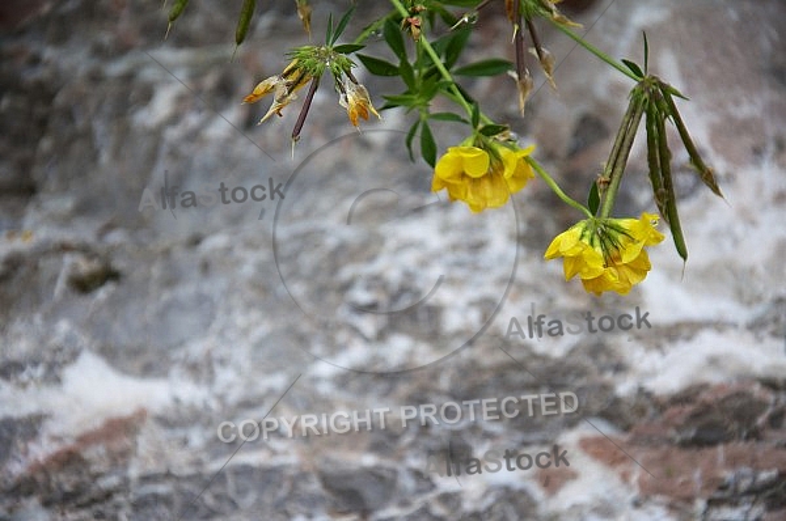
* **true width of the green leaf at pixel (485,68):** 0.3 cm.
* **the seed pod at pixel (670,185) len:** 2.7 cm.
* **the yellow flower at pixel (607,251) measured length:** 1.8 cm.
* **the green leaf at pixel (485,68) max extent:** 1.1 cm.
* **camera-to-seed pod at pixel (670,185) distance:** 22.2 cm.
